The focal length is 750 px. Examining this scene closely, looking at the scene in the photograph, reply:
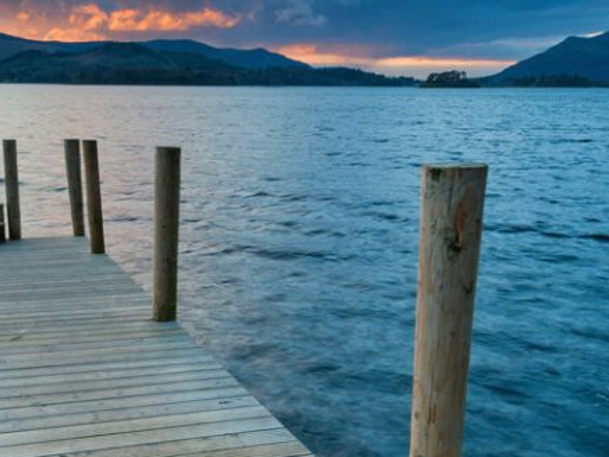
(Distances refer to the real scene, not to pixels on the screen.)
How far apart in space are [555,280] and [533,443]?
8.80 metres

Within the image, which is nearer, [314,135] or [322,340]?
[322,340]

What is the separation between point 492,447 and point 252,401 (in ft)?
10.3

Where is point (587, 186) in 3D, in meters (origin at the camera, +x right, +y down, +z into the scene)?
(12.31, -1.84, 34.34)

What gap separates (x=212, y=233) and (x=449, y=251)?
717 inches

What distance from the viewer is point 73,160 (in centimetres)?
1506

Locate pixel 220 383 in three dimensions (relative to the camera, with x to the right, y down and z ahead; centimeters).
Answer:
(-83, 151, 718)

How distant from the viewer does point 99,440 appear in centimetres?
581

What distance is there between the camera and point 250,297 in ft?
48.3

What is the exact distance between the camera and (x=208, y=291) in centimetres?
1507

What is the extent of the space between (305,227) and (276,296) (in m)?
8.21

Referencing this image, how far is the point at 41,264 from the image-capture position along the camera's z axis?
483 inches

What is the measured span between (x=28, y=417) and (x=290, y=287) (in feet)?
31.5

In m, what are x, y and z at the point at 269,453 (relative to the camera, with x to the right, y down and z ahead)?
(-0.29, 1.74, 5.73)

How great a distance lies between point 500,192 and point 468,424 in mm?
23917

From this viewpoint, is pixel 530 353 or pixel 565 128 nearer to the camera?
pixel 530 353

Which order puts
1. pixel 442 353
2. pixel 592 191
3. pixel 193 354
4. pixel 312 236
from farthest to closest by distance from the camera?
pixel 592 191
pixel 312 236
pixel 193 354
pixel 442 353

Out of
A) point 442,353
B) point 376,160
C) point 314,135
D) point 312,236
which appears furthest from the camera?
point 314,135

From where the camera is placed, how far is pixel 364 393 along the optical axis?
389 inches

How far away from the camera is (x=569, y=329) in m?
13.1

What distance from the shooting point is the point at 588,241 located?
21521 mm

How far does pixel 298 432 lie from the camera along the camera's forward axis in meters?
8.61

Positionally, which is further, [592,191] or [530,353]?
[592,191]
